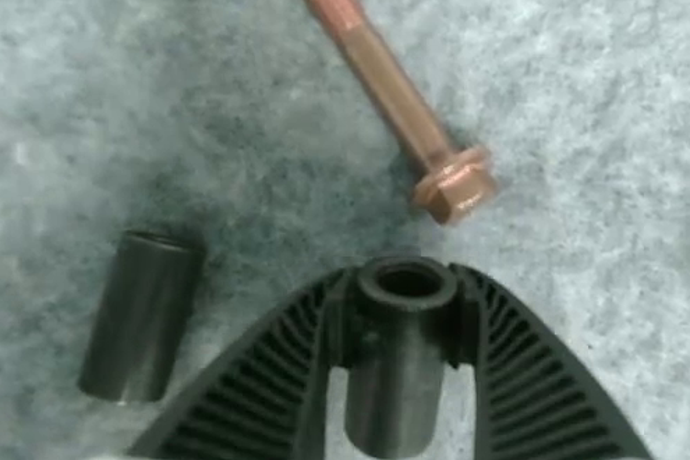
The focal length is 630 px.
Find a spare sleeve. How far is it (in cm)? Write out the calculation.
Position in the image: (142, 317)
Edges: (118, 402), (166, 235)
Apparent span = √((166 − 118)² + (402 − 235)²) = 174 px
True span ≈ 3.5 cm
Distance from the camera = focal length × true span ÷ apparent span = 630 × 3.5 ÷ 174 = 12.7 cm
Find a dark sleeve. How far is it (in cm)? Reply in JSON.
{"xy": [393, 375], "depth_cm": 10.9}
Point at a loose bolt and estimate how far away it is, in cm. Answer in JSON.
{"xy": [379, 77], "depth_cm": 13.7}
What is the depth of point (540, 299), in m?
0.135
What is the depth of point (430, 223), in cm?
13.8
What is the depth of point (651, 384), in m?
0.131
